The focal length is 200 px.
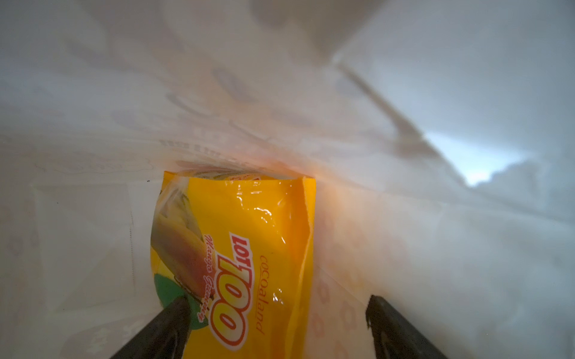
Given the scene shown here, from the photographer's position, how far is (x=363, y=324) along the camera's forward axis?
11.2 centimetres

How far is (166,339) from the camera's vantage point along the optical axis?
7.4cm

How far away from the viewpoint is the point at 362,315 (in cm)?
11.2

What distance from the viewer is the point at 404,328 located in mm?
70

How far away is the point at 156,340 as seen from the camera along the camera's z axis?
0.069 m

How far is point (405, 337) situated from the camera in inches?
2.61
